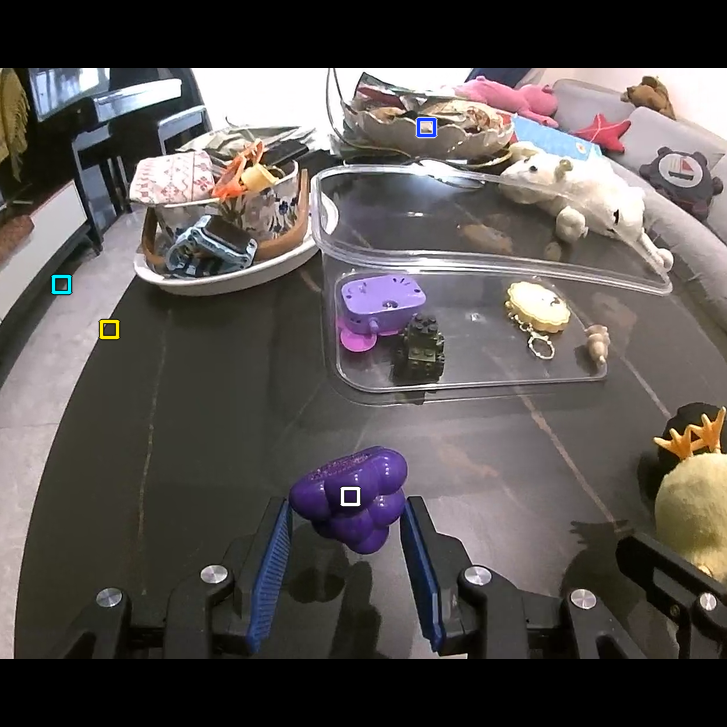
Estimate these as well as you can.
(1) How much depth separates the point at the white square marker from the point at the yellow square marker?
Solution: 6.5 in
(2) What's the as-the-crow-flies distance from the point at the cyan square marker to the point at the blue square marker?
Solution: 59.5 in
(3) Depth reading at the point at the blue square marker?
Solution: 15.9 in
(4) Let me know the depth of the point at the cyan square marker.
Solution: 43.3 in
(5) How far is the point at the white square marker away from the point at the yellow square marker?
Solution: 11.2 in
